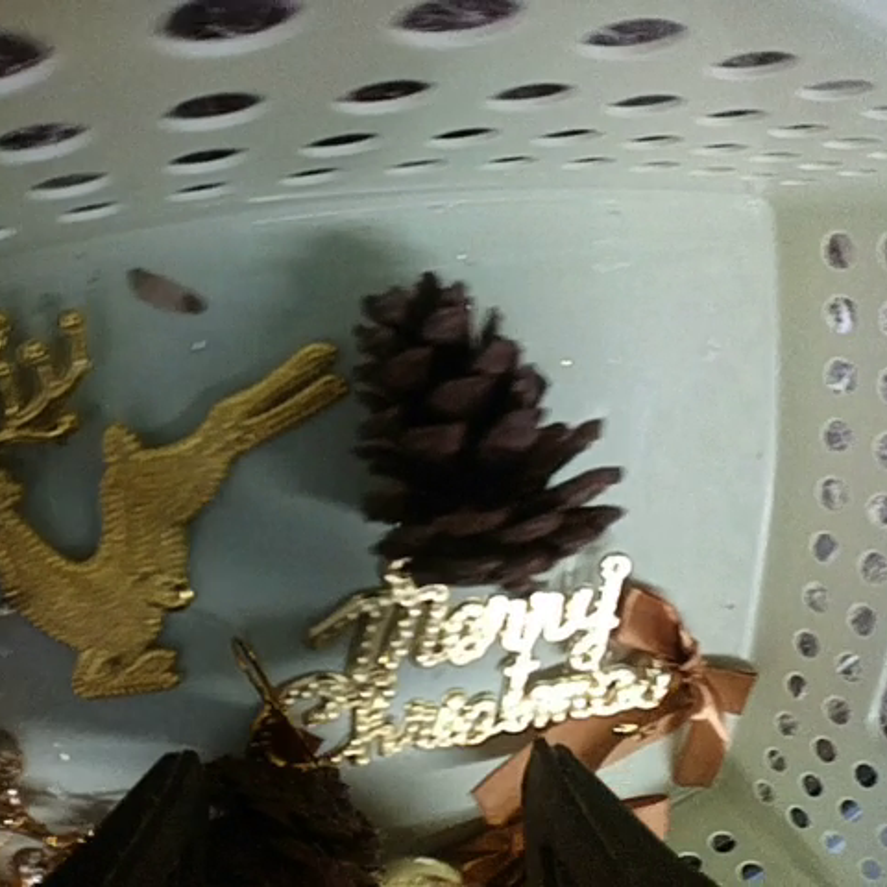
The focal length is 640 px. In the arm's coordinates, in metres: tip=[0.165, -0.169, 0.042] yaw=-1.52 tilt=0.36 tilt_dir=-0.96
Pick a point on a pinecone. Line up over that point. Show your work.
Pinecone: at (455, 442)
Spot straight below the gripper: (321, 688)
Error right in the picture: about 0.012 m
Error up in the picture: about 0.055 m
Picture right, in the arm's axes = (cos(yaw), sin(yaw)) = (cos(-1.52), sin(-1.52)) = (0.051, -0.999)
Picture up, in the arm's axes = (-sin(yaw), cos(yaw)) = (0.999, 0.051)
Move = error right * picture right + error up * picture up = 0.012 * (0.051, -0.999) + 0.055 * (0.999, 0.051) = (0.056, -0.009) m
Target = tip + move = (0.165, -0.169) + (0.056, -0.009) = (0.221, -0.178) m
Distance to move = sqrt(0.056^2 + (-0.009)^2) = 0.057 m
Lined up already (within 0.02 m)? 0.057 >= 0.02, so no
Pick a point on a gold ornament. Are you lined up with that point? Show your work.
Gold ornament: at (401, 619)
Spot straight below the gripper: (321, 688)
Error right in the picture: about 0.017 m
Error up in the picture: about 0.013 m
Picture right, in the arm's axes = (cos(yaw), sin(yaw)) = (cos(-1.52), sin(-1.52)) = (0.051, -0.999)
Picture up, in the arm's axes = (-sin(yaw), cos(yaw)) = (0.999, 0.051)
Move = error right * picture right + error up * picture up = 0.017 * (0.051, -0.999) + 0.013 * (0.999, 0.051) = (0.014, -0.016) m
Target = tip + move = (0.165, -0.169) + (0.014, -0.016) = (0.179, -0.185) m
Distance to move = sqrt(0.014^2 + (-0.016)^2) = 0.021 m
Lined up (within 0.02 m)? 0.021 >= 0.02, so no
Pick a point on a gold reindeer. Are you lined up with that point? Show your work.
Gold reindeer: at (102, 605)
Spot straight below the gripper: (321, 688)
Error right in the picture: about -0.039 m
Error up in the picture: about 0.025 m
Picture right, in the arm's axes = (cos(yaw), sin(yaw)) = (cos(-1.52), sin(-1.52)) = (0.051, -0.999)
Picture up, in the arm's axes = (-sin(yaw), cos(yaw)) = (0.999, 0.051)
Move = error right * picture right + error up * picture up = -0.039 * (0.051, -0.999) + 0.025 * (0.999, 0.051) = (0.023, 0.040) m
Target = tip + move = (0.165, -0.169) + (0.023, 0.040) = (0.188, -0.129) m
Distance to move = sqrt(0.023^2 + 0.040^2) = 0.046 m
Lined up (within 0.02 m)? 0.046 >= 0.02, so no
